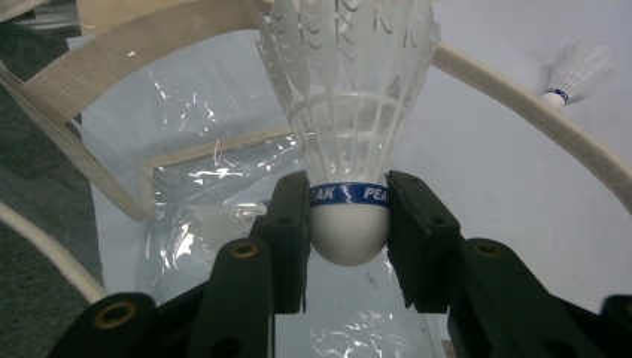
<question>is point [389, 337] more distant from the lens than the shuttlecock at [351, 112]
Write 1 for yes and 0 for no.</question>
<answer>1</answer>
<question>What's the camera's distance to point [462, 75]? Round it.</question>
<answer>12 cm</answer>
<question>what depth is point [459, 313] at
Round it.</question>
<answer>7 cm</answer>
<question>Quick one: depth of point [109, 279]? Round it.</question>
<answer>26 cm</answer>
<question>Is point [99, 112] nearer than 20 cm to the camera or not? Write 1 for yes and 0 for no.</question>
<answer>0</answer>
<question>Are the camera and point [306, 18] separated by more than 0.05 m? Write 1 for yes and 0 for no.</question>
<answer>1</answer>
